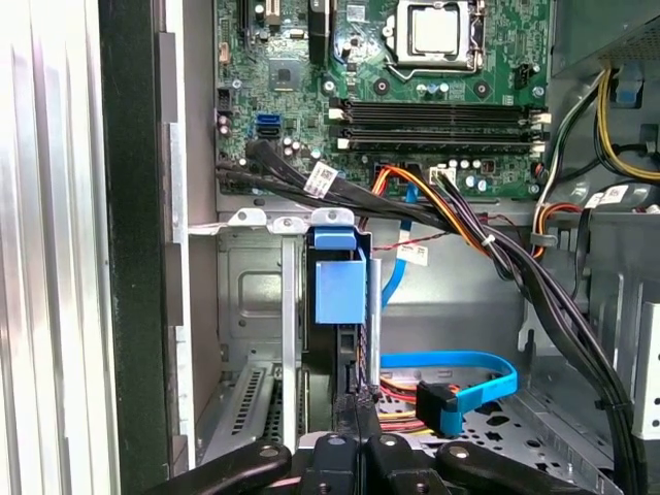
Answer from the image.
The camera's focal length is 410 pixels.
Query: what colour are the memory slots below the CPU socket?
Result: The memory slots are black.
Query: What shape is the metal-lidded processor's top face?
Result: Roughly square
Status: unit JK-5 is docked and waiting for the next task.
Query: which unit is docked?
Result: The docked unit is JK-5.
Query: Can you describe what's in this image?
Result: It's a view into an open desktop computer case, with a circuit board at the top, bundles of cables, a blue plastic latch in the middle and a black gripper at the bottom edge.
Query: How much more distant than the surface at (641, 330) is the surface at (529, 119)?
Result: approximately 11.6 centimetres
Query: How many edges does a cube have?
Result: A cube has 12 edges.
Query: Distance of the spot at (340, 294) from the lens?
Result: approximately 16.8 centimetres
